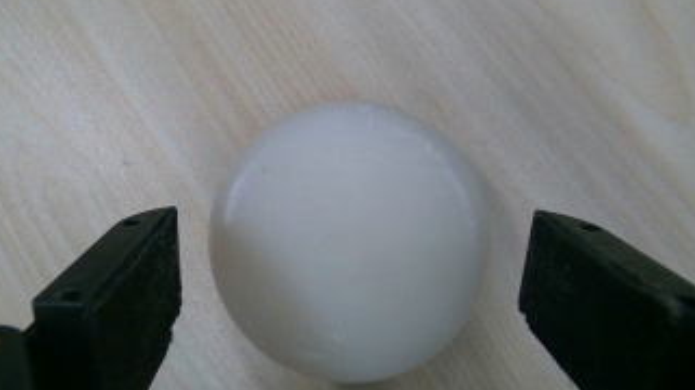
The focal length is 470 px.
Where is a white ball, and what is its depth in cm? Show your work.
Location: (347, 219)
Edges: (348, 102), (348, 380)
Size in the image = 380 − 102 = 278 px
Actual size ≈ 6.3 cm
Depth = focal length × actual size / size in the image = 470 × 6.3 / 278 = 10.7 cm
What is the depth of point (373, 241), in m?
0.104
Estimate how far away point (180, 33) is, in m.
0.143
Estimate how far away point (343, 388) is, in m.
0.138
